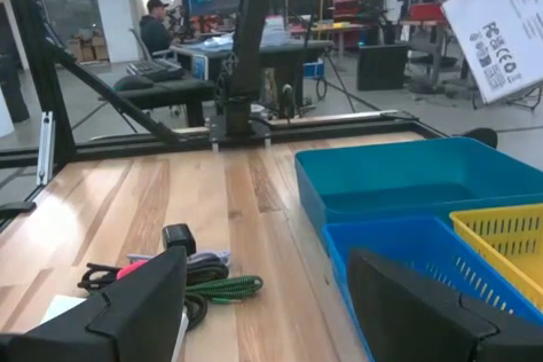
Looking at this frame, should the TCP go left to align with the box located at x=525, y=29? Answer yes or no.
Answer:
No.
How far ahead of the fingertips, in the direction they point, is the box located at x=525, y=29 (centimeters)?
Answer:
17.0 centimeters.
